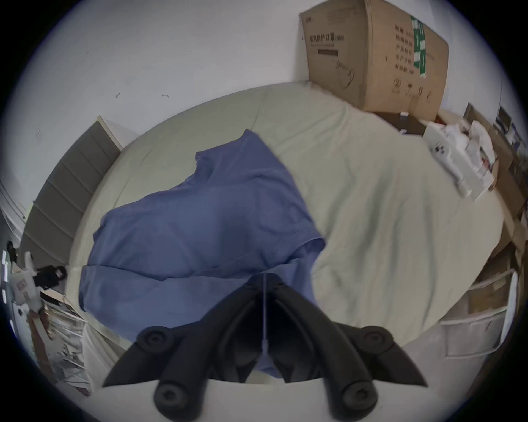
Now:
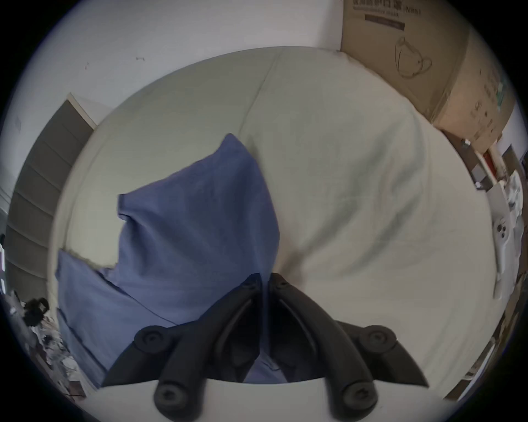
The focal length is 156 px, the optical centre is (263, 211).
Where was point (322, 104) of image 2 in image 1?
[288, 115]
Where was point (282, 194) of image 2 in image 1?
[271, 143]
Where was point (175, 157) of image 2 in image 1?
[222, 141]
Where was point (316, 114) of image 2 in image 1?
[284, 120]
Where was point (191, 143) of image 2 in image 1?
[229, 136]
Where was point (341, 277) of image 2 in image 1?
[295, 158]
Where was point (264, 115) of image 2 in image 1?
[261, 123]
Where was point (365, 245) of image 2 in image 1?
[304, 150]
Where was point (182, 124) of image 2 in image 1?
[221, 131]
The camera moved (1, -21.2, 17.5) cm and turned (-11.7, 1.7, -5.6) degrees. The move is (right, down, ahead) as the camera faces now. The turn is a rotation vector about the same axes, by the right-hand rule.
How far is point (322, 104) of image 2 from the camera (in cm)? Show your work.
Same point in image 1: (288, 115)
Lens distortion: too large to triangulate
Depth ~ 18.3 cm
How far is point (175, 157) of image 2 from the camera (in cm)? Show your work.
Same point in image 1: (222, 141)
Lens distortion: too large to triangulate
Depth ~ 17.2 cm
